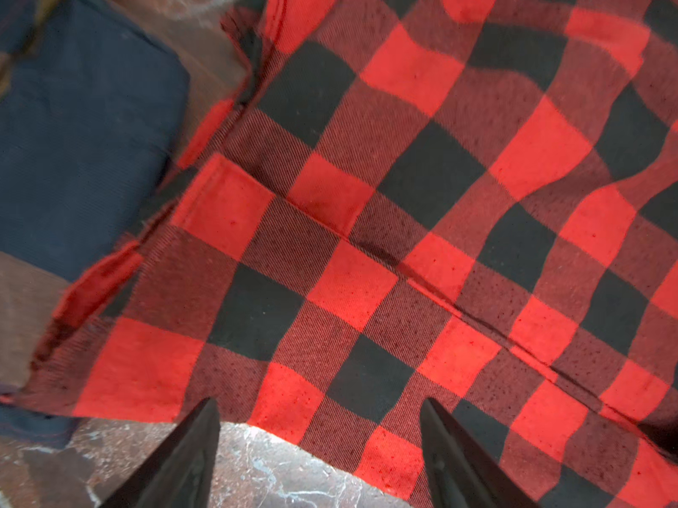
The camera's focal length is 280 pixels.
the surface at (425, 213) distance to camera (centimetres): 16
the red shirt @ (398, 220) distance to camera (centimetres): 16
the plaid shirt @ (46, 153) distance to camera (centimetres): 11
